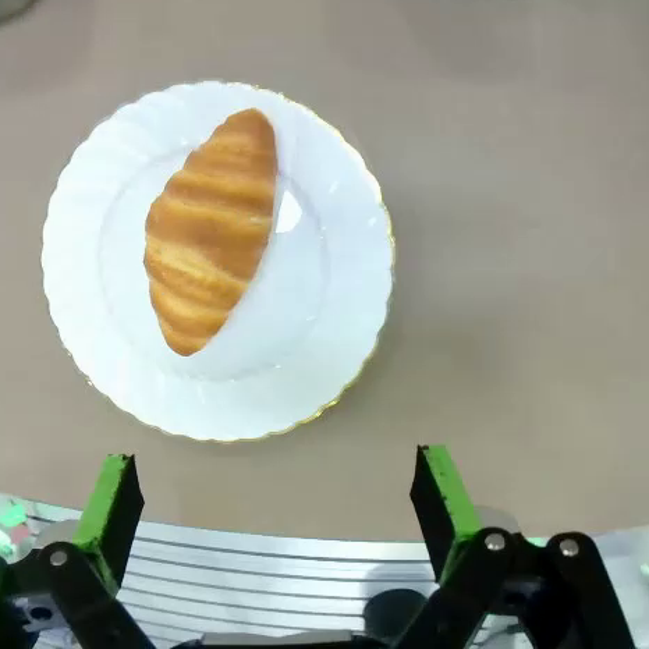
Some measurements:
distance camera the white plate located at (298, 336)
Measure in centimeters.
29.9 cm

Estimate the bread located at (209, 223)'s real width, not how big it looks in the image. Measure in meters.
0.064 m

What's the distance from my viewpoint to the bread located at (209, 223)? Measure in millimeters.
250 mm

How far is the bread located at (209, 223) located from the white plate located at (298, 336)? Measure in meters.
0.090 m

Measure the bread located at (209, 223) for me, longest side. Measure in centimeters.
12.8 cm

